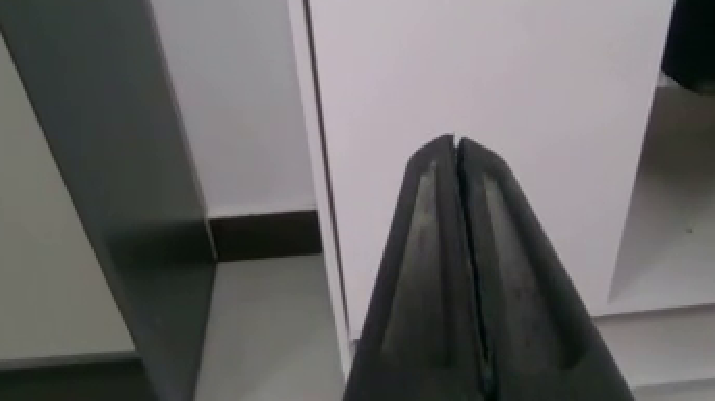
How far does the camera sit from the spot at column 258, row 377?
(A) 34.9 cm (B) 68.6 cm
(B) 68.6 cm

Please tell me the depth of the spot at column 279, row 148 as seen from the camera.
(A) 49.6 cm (B) 73.2 cm
(B) 73.2 cm

Can you estimate how far the spot at column 479, row 65 is from the spot at column 630, row 293?
(A) 13.3 cm (B) 27.0 cm
(B) 27.0 cm

